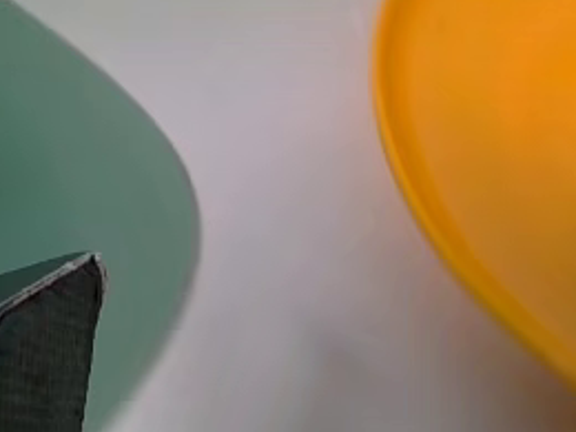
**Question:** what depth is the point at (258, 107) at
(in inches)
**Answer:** Roughly 8.7 in.

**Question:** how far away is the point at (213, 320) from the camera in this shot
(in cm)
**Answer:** 18.3 cm, roughly.

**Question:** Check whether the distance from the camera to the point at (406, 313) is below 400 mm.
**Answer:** Yes.

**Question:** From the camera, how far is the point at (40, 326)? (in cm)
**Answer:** It's roughly 8.1 cm from the lens.

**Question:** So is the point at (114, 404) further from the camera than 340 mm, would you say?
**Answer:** No.

